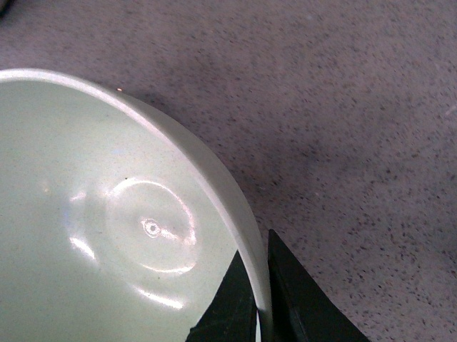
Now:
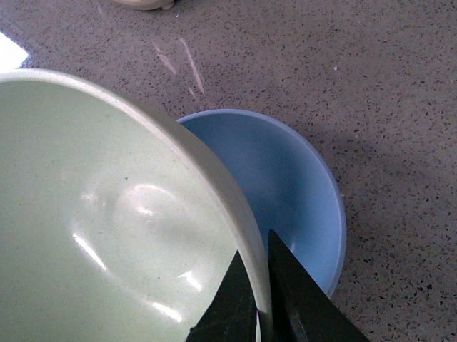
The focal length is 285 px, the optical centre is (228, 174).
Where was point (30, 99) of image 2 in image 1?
moved
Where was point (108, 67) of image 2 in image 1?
out of view
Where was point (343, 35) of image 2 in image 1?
[137, 15]
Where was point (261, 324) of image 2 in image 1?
on the gripper
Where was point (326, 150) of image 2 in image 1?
hidden
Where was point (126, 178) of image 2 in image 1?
moved
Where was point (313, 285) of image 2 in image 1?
on the gripper
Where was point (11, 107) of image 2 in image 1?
moved
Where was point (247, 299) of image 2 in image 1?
on the gripper
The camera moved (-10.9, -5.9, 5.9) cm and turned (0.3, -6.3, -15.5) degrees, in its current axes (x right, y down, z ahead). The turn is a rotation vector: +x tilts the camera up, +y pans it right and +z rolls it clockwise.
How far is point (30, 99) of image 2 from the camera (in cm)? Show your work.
In image 1: it moved, so can't triangulate
Estimated depth: about 9.6 cm
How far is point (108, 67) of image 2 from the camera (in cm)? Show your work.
In image 1: out of view, so can't triangulate
Estimated depth: about 28.2 cm
